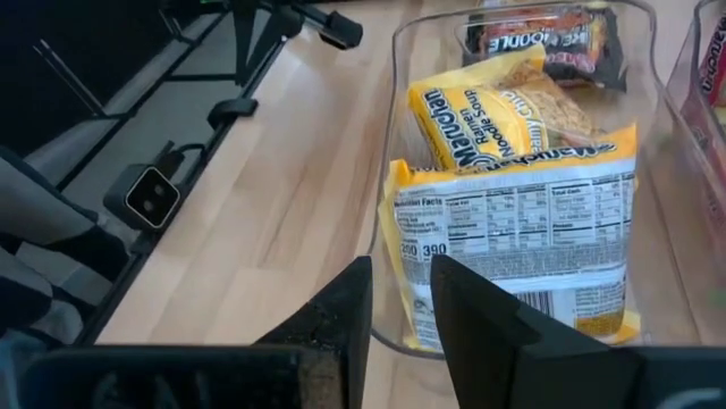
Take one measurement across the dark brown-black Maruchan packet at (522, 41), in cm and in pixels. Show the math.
Actual size ≈ 15.2 cm
Edge pixels: (466, 37), (621, 49)
Size in pixels = sqrt((621 - 466)^2 + (49 - 37)^2) = 155 px
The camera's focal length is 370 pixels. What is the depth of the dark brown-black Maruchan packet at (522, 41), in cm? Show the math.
Depth = focal length * actual size / size in pixels = 370 * 15.2 / 155 = 36.3 cm
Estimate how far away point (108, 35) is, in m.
2.159
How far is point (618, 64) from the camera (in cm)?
34.4
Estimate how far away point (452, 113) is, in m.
0.258
